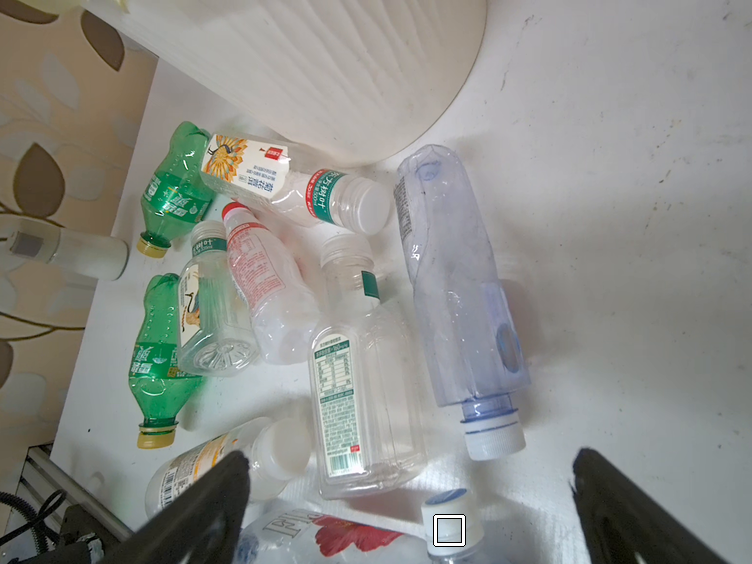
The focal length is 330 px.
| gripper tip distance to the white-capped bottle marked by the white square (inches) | 4.1 |
